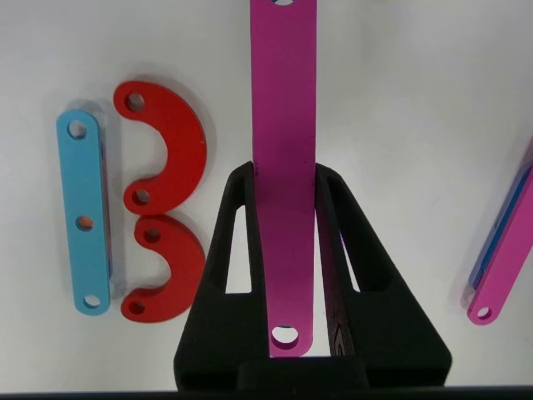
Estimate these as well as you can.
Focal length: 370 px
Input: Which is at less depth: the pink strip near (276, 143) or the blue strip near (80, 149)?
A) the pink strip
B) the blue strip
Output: A
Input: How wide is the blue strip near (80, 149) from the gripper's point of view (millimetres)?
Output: 21 millimetres
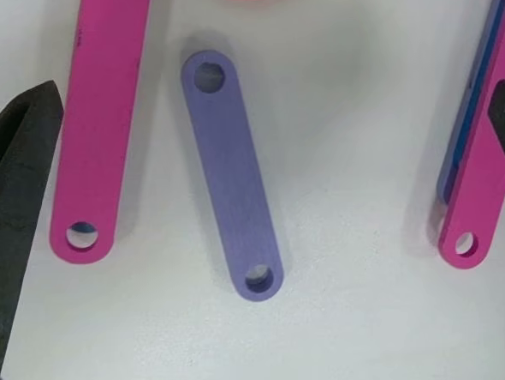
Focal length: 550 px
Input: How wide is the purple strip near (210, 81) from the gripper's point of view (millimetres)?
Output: 18 millimetres
